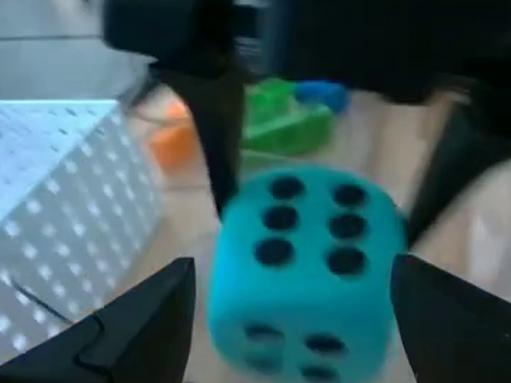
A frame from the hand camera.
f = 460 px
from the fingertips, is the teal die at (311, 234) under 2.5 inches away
no
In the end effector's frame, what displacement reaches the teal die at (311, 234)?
right: 0.5 inches, down: 1.0 inches, forward: 2.9 inches
